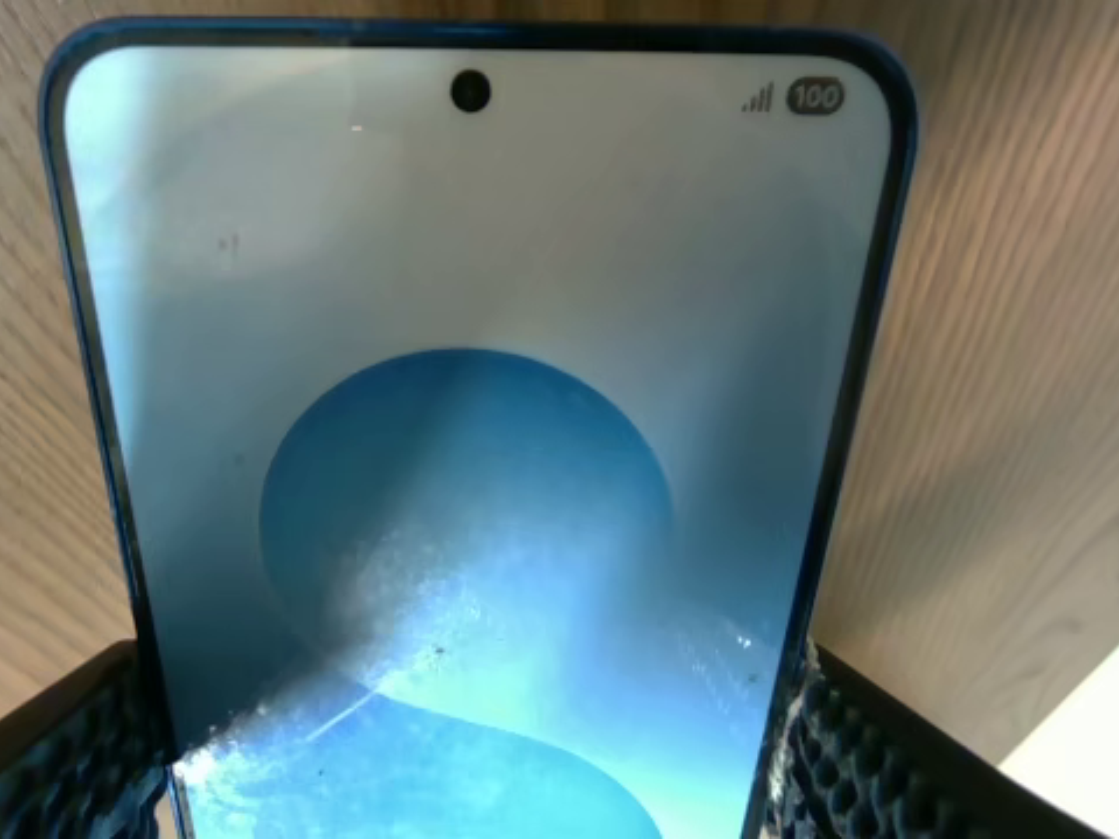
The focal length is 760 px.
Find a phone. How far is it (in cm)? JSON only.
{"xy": [476, 257], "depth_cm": 6.9}
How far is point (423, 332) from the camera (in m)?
0.072
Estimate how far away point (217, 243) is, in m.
0.070
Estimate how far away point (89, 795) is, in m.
0.077
